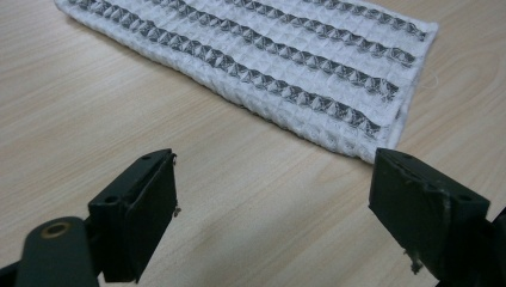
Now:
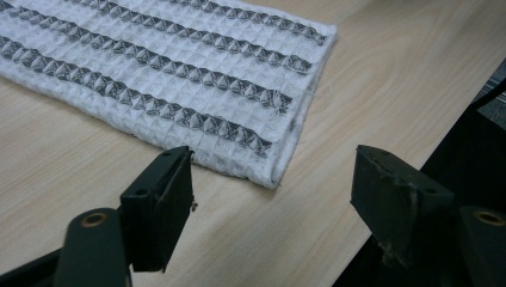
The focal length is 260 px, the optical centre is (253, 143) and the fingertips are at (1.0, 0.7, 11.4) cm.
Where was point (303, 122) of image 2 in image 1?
[408, 112]
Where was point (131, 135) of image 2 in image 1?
[240, 106]
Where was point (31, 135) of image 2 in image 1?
[146, 97]
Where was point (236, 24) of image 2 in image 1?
[335, 14]
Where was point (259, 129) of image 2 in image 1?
[367, 113]
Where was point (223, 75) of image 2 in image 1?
[327, 60]
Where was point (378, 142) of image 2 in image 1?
[487, 141]
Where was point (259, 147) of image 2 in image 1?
[367, 129]
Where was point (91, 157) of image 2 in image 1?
[201, 121]
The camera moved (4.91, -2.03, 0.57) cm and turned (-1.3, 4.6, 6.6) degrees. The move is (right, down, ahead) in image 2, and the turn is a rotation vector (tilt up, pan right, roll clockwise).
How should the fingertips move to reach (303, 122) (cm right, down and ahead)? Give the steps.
In image 1: (408, 112)
Lens distortion: small
Without the rotation = (408, 112) rotated by (1.3, -4.6, -6.6) degrees = (377, 92)
Shift in x = 377 - 303 = 74 px
Pixels from centre = 377 - 253 = 124 px
Depth = (focal length * move right - pixels from centre * move ahead) / shift = (260 * 4.91 - 124 * 0.57) / 74 = (1276.6 - 70.68) / 74 = 1205.92 / 74 = 16.3 cm
Right of the camera = (x - centre x) * depth / focal length = (303 - 253) * 16.3 / 260 = 3.1 cm
Down from the camera = (y - centre y) * depth / focal length = (122 - 143) * 16.3 / 260 = -1.3 cm
From the fingertips = (right, down, depth) - fingertips = (3.1, -1.3, 16.3) - (1.0, 0.7, 11.4) = (2.1, -2.0, 4.9) cm
Would closing now pinch that exact spot? no
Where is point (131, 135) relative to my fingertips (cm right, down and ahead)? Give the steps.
In image 1: (240, 106)
Lens distortion: small
Without the rotation = (240, 106) rotated by (1.3, -4.6, -6.6) degrees = (214, 103)
Shift in x = 214 - 131 = 83 px
Pixels from centre = 214 - 253 = -39 px
Depth = (focal length * move right - pixels from centre * move ahead) / shift = (260 * 4.91 - (-39) * 0.57) / 83 = (1276.6 - (-22.23)) / 83 = 1298.83 / 83 = 15.6 cm
Right of the camera = (x - centre x) * depth / focal length = (131 - 253) * 15.6 / 260 = -7.3 cm
Down from the camera = (y - centre y) * depth / focal length = (135 - 143) * 15.6 / 260 = -0.5 cm
From the fingertips = (right, down, depth) - fingertips = (-7.3, -0.5, 15.6) - (1.0, 0.7, 11.4) = (-8.3, -1.2, 4.2) cm
Would closing now pinch that exact spot? no
